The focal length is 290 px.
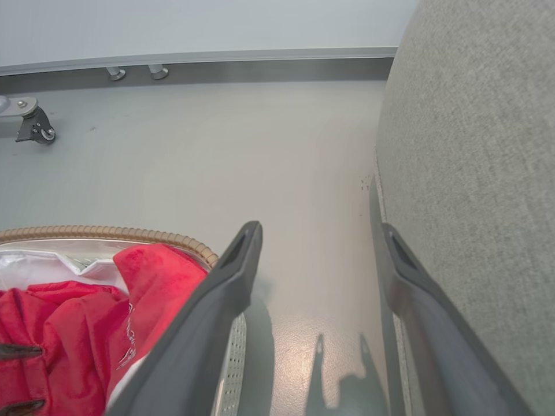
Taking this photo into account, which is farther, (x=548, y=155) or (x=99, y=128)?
(x=99, y=128)

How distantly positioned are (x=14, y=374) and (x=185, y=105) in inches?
19.03

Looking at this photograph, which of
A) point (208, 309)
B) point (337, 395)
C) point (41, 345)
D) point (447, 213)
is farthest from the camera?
point (337, 395)

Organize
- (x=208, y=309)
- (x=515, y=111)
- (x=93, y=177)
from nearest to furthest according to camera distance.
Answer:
(x=208, y=309)
(x=515, y=111)
(x=93, y=177)

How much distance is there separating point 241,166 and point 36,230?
0.278 m

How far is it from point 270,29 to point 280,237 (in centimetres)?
35.9

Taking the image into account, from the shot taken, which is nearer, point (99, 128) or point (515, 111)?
point (515, 111)

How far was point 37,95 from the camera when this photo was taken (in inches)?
26.61

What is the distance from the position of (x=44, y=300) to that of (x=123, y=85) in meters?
0.514

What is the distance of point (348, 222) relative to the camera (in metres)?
0.406

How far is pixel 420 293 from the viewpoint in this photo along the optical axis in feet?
0.231

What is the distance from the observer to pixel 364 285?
0.358 m

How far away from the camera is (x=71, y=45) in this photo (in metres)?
0.552

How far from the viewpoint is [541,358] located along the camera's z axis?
80 millimetres

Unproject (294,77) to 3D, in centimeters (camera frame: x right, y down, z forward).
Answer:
(3.6, -27.0, 58.6)

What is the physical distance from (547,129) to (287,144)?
1.382 feet

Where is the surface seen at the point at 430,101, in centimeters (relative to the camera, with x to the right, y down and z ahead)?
(9.3, -6.4, 16.3)

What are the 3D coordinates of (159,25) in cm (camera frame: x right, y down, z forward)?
(-20.2, -31.5, 50.2)

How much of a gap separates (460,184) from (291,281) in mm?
279

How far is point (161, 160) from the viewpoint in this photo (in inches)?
20.42

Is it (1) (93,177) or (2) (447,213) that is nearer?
(2) (447,213)

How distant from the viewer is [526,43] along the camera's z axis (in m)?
0.106

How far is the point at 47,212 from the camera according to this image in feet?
1.635
